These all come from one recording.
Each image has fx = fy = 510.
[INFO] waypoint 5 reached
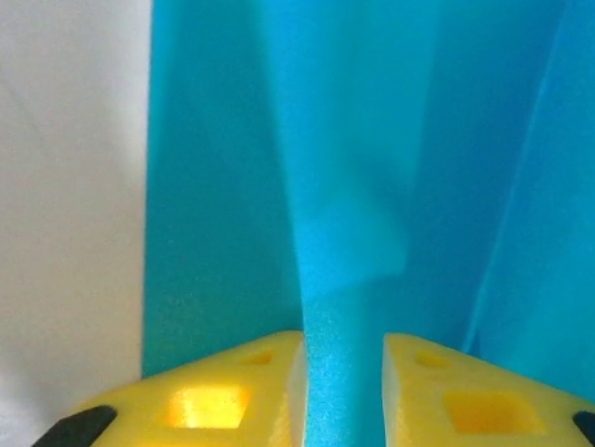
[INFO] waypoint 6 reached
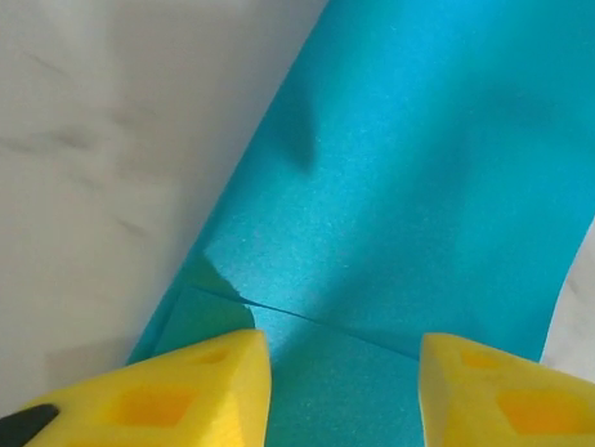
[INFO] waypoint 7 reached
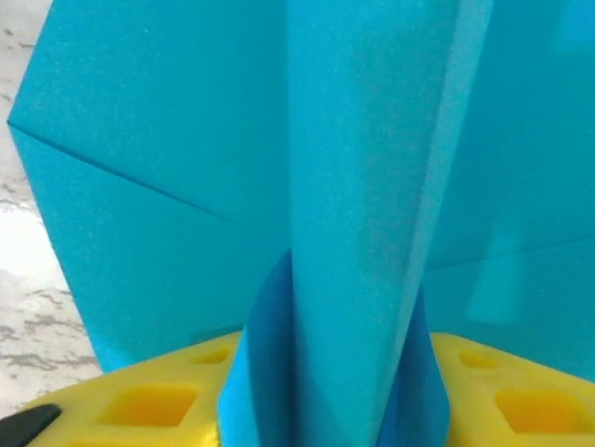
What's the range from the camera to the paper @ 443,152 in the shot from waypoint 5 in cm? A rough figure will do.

9cm

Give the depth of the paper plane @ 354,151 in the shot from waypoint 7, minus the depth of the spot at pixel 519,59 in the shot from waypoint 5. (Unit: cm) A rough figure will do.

-2cm

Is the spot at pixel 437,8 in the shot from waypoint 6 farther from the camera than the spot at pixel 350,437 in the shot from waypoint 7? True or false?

true

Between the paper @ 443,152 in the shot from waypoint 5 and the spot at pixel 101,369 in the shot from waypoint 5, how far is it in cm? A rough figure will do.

7cm

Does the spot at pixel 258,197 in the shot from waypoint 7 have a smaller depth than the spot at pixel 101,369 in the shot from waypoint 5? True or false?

false

